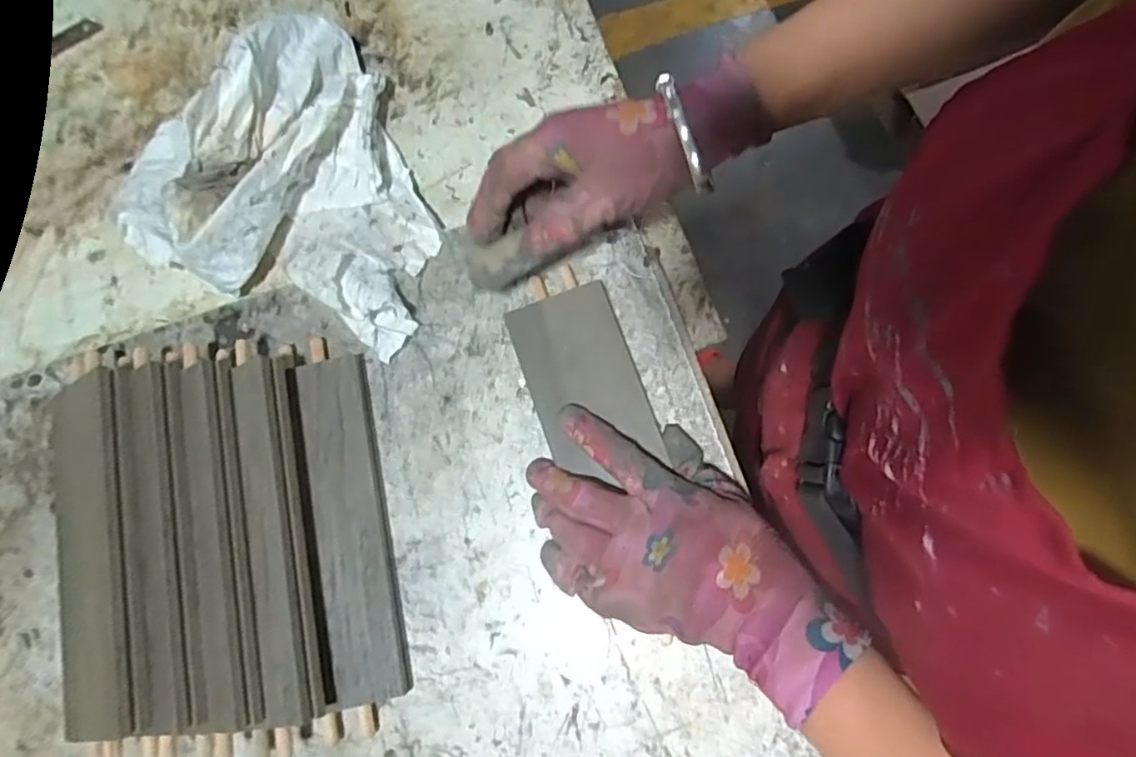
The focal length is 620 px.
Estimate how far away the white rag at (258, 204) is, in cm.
41.6
